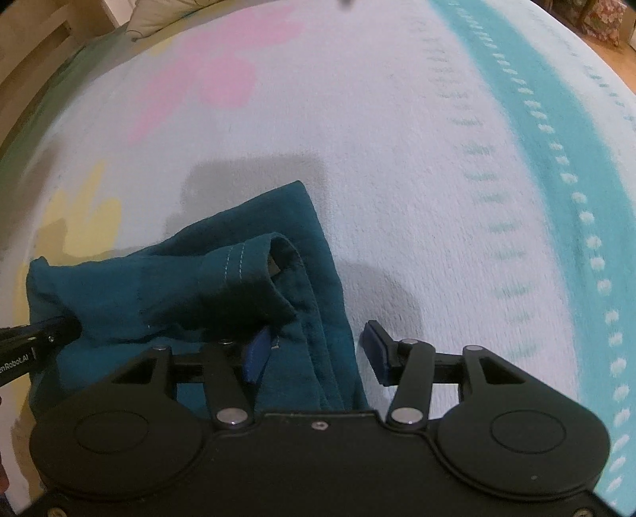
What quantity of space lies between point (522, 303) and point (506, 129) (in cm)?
12.2

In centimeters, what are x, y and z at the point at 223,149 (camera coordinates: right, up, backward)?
(-7.9, 9.3, -21.2)

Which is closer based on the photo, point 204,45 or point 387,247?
point 387,247

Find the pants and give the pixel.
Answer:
(158, 287)

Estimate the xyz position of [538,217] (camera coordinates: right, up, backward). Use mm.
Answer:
(126, 30, -142)

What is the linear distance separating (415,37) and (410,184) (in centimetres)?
17.9

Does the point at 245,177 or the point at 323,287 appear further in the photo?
the point at 245,177

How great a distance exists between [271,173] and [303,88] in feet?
0.290

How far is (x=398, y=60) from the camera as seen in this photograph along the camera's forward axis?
0.669 ft

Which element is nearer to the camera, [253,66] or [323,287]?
[323,287]

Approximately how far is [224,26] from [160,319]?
15.65 inches

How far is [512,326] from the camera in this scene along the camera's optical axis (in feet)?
0.423

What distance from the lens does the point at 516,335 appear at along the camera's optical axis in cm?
12.7

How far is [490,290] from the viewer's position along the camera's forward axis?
0.137 metres

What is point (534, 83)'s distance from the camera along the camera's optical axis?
171mm

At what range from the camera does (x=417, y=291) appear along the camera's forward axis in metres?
0.146

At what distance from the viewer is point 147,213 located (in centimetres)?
21.5

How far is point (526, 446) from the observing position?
4.1 centimetres
